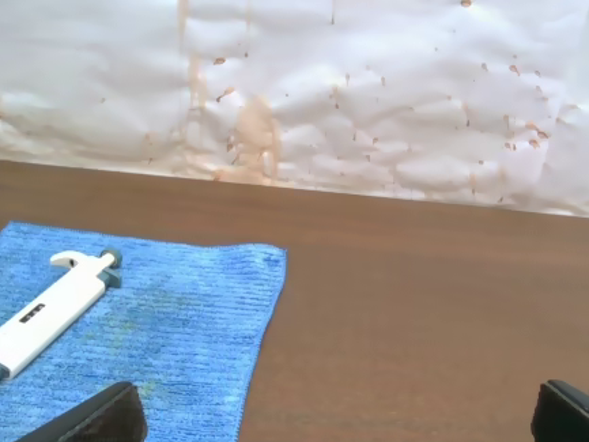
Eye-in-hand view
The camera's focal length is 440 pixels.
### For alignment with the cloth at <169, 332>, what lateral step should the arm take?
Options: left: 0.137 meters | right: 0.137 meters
left: 0.137 meters

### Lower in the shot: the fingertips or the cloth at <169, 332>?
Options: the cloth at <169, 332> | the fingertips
the fingertips

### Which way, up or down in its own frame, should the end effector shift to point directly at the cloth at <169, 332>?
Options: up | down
down

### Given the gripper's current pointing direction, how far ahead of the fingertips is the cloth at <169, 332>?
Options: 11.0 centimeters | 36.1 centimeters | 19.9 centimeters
19.9 centimeters

